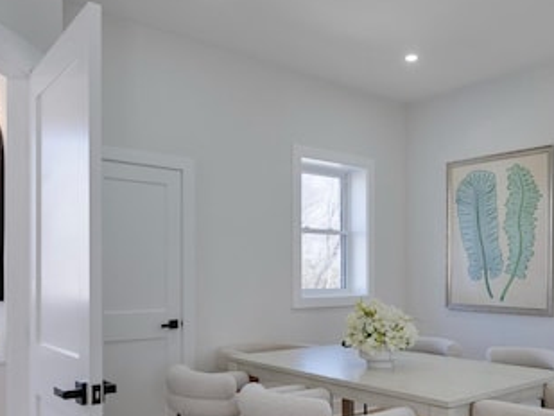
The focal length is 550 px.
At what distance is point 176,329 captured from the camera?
3845mm

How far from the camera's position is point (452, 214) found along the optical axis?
15.9 ft

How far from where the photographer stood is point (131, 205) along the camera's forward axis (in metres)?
3.79

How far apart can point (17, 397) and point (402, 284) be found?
12.6 ft

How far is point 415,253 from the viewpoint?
5.21m

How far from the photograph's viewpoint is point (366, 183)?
5.09 metres

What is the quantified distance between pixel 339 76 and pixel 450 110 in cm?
111

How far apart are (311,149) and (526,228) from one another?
190 cm

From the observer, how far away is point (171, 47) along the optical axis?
4.08 m

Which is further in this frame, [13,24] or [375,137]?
[375,137]

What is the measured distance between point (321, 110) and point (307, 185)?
0.66 meters

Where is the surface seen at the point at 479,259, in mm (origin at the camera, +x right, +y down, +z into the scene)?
(1781, 446, 4577)

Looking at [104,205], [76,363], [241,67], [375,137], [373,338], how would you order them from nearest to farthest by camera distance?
[76,363] < [373,338] < [104,205] < [241,67] < [375,137]

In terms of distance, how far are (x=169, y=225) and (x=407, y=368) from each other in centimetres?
195

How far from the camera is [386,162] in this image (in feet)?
17.2

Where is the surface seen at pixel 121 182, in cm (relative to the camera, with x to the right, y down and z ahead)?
(-99, -15, 376)

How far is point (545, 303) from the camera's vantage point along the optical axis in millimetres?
4049

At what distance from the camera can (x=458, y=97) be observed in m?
4.95

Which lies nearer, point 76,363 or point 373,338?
point 76,363

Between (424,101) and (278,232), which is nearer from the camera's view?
(278,232)

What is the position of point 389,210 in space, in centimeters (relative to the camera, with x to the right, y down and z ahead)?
(111, 3, 524)

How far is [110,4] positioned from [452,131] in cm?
296

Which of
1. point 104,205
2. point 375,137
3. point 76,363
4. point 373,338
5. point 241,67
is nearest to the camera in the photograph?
point 76,363
